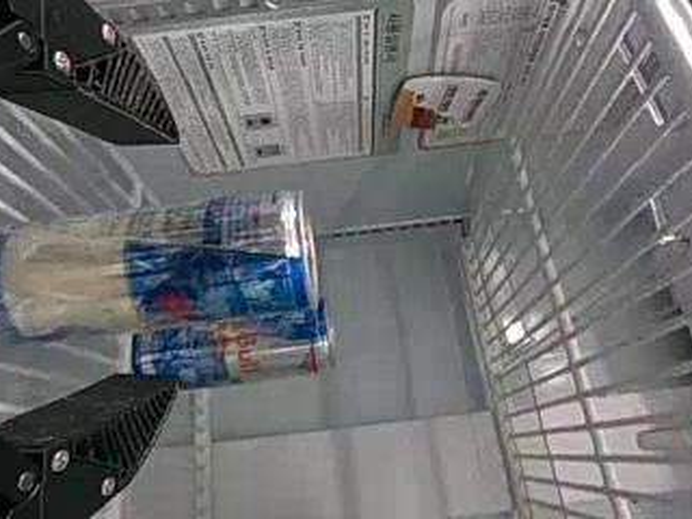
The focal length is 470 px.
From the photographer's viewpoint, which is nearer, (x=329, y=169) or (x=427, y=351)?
(x=329, y=169)

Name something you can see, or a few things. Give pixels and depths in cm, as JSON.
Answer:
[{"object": "back can", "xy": [277, 351], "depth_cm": 30.3}]

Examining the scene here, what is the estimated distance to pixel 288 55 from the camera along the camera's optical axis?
27.3cm

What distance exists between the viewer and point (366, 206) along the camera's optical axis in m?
0.447

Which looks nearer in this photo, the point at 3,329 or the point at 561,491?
the point at 3,329

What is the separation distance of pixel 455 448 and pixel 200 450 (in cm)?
23.2

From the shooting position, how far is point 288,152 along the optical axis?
35.9 centimetres

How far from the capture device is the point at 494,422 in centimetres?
43.1

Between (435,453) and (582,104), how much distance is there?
0.318 metres

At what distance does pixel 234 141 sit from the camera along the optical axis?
34.0 cm

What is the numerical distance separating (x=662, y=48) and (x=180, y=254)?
192 mm

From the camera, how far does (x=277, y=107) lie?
31.2cm

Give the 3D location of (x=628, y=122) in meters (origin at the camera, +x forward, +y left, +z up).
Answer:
(0.202, -0.122, 0.059)

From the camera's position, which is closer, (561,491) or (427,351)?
(561,491)

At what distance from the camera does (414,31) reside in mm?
266

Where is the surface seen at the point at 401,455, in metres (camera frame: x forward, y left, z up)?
(0.426, -0.050, -0.178)

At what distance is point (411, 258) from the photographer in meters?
0.514

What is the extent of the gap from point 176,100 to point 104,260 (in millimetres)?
153
